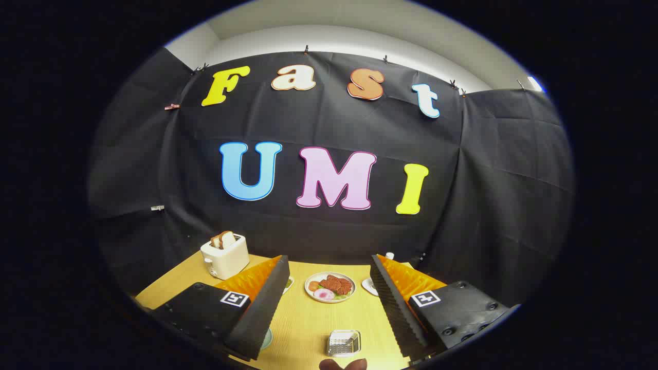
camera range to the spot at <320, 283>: 591 millimeters
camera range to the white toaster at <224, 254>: 518 millimeters
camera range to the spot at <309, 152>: 727 millimeters
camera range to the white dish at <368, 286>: 582 millimeters
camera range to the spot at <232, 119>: 660 millimeters
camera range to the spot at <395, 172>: 778 millimeters
